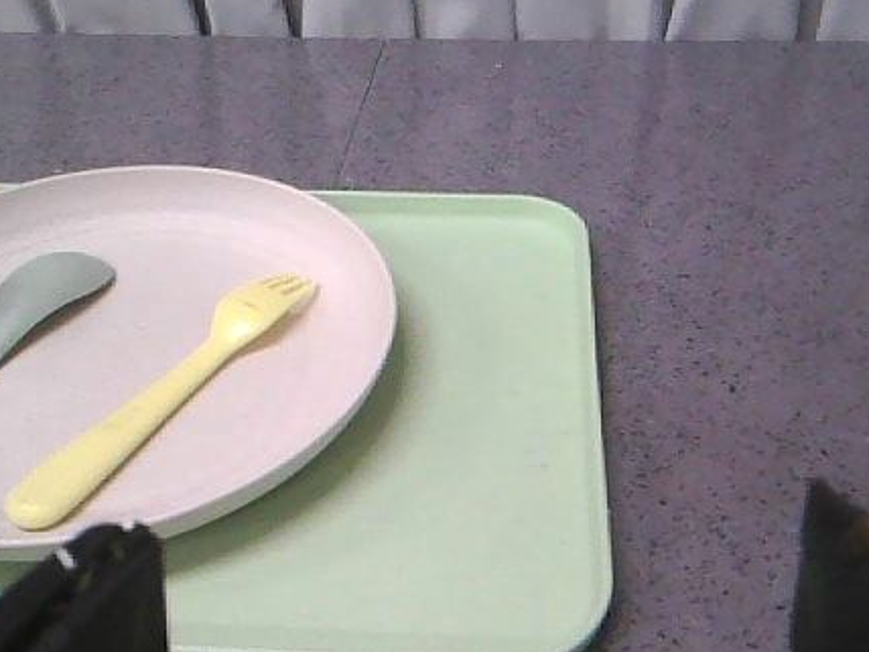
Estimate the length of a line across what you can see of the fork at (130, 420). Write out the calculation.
Actual size ≈ 15.5 cm
Edge pixels: (14, 523), (294, 275)
Size in the image = √((294 − 14)² + (523 − 275)²) = 374 px
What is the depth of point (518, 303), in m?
0.44
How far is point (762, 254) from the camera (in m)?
0.47
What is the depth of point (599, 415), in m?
0.37
